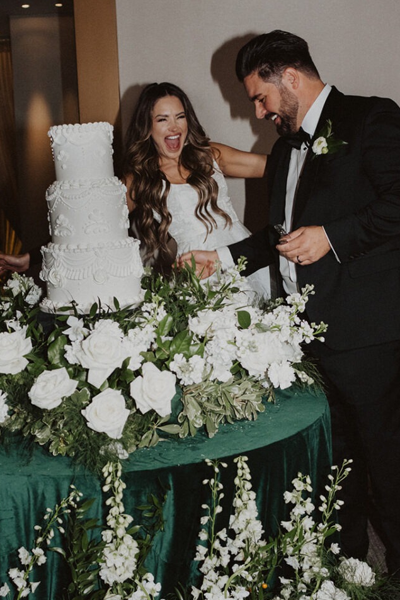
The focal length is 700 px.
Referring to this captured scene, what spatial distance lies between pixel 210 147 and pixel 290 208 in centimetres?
113

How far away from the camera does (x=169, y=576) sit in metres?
1.87

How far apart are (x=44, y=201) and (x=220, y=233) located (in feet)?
5.78

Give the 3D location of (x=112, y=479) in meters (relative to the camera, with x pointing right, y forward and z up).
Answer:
(-0.21, 1.68, -0.44)

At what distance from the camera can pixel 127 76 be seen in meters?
4.76

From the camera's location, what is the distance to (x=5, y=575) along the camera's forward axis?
1.81 meters

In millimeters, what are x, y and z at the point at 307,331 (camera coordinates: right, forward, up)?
(308, 2027, -91)

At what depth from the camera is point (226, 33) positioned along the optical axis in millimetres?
4738

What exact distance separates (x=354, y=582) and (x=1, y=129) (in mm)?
3938

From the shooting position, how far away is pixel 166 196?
3626mm

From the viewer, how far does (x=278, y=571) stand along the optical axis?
80.0 inches

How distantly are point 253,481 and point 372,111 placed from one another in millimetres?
1338

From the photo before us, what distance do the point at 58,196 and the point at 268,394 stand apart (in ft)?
3.13

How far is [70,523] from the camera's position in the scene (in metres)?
1.71

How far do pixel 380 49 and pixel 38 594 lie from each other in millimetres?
4264

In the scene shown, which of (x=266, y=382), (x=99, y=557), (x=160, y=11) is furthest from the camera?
(x=160, y=11)

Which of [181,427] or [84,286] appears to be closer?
[181,427]

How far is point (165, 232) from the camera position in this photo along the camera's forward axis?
3.67m

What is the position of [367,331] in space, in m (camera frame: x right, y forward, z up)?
(0.58, 2.44, -0.11)

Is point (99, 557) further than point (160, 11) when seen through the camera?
No

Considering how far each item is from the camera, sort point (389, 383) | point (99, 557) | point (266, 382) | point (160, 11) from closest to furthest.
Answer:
point (99, 557) → point (266, 382) → point (389, 383) → point (160, 11)

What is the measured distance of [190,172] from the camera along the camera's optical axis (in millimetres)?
3726

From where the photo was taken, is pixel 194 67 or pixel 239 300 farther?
pixel 194 67
